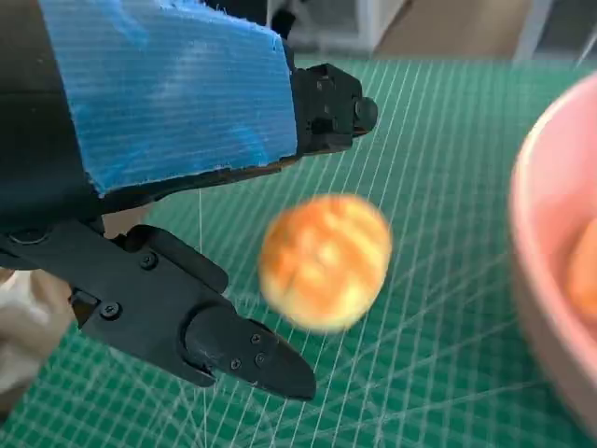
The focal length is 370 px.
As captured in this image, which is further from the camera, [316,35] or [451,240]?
[316,35]

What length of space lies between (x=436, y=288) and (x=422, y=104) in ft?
0.547

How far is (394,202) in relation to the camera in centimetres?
25.0

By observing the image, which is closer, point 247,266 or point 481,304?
point 481,304

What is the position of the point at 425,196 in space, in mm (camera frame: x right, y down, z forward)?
(87, -20, 247)

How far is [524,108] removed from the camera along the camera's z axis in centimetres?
27.6

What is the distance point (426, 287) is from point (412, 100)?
172 millimetres

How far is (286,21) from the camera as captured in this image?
134.5cm

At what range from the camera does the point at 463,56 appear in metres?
1.428

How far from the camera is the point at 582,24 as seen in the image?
1114mm

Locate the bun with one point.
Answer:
(324, 260)

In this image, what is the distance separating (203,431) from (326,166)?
0.191 metres

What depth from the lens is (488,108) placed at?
0.284 m

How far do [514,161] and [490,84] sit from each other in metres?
0.088

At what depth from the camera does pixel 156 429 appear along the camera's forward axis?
191 mm

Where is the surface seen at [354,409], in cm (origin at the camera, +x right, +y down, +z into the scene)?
(2.8, 9.1, 18.0)

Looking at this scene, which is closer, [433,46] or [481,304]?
[481,304]

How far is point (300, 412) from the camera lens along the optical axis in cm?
18.4
